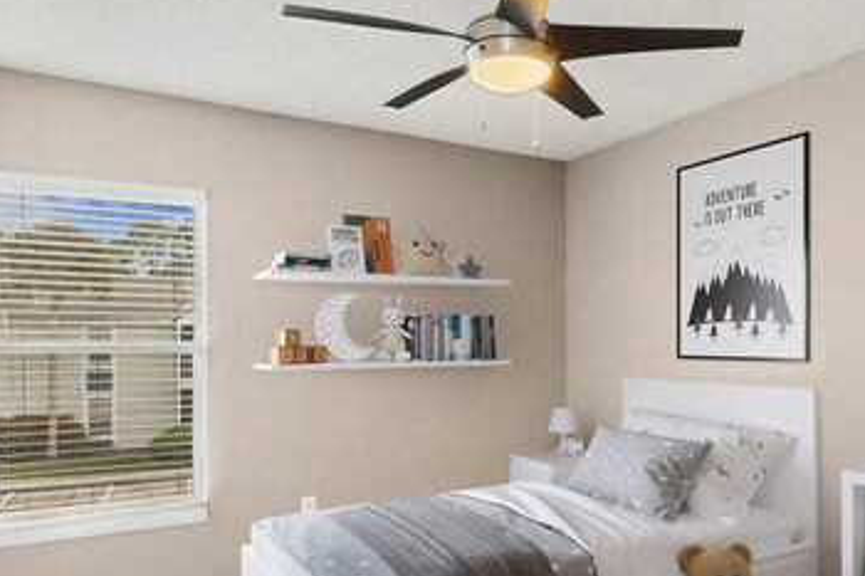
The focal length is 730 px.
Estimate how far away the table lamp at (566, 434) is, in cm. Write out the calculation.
Edges: (558, 406), (570, 455)
True span: about 32.1 cm
Span in the image = sqrt((570 - 558)^2 + (455 - 406)^2) = 50 px
Depth = focal length * true span / span in the image = 730 * 32.1 / 50 = 468.7 cm
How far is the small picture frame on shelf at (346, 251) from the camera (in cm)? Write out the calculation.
Edges: (345, 223), (345, 274)
True span: about 28.1 cm
Span in the image = 274 - 223 = 51 px
Depth = focal length * true span / span in the image = 730 * 28.1 / 51 = 402.2 cm
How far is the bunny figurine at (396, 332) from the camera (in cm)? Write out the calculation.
Edges: (390, 296), (396, 362)
True span: about 37.6 cm
Span in the image = sqrt((396 - 390)^2 + (362 - 296)^2) = 66 px
Depth = focal length * true span / span in the image = 730 * 37.6 / 66 = 415.9 cm
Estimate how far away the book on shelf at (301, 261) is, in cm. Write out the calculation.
Edges: (271, 261), (331, 262)
True span: about 31.0 cm
Span in the image = sqrt((331 - 271)^2 + (262 - 261)^2) = 60 px
Depth = focal length * true span / span in the image = 730 * 31.0 / 60 = 377.2 cm
